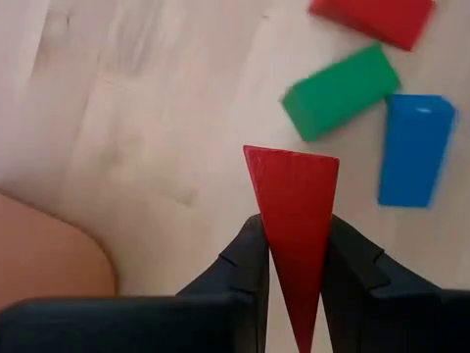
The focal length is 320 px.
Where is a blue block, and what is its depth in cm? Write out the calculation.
Position in the image: (415, 147)
Edge pixels: (411, 207), (422, 95)
Apparent size = √((422 − 411)² + (207 − 95)²) = 113 px
Actual size ≈ 6.2 cm
Distance from the camera = focal length × actual size / apparent size = 320 × 6.2 / 113 = 17.6 cm
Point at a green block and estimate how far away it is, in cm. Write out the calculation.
Position in the image: (341, 90)
Edge pixels: (290, 119), (391, 64)
Apparent size = √((391 − 290)² + (119 − 64)²) = 115 px
Actual size ≈ 6.2 cm
Distance from the camera = focal length × actual size / apparent size = 320 × 6.2 / 115 = 17.3 cm
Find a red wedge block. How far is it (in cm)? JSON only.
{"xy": [293, 221], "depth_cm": 8.0}
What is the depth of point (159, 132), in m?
0.205
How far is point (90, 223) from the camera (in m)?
0.220
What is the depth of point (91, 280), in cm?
19.0
